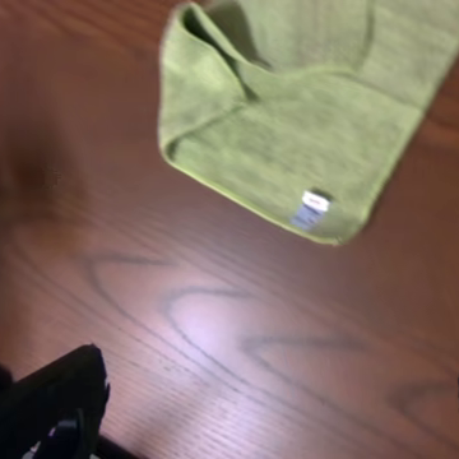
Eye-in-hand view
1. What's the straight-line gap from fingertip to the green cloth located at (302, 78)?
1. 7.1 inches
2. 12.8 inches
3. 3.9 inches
2.
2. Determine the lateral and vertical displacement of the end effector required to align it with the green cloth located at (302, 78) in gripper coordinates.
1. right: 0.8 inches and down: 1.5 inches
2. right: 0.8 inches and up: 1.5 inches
2.
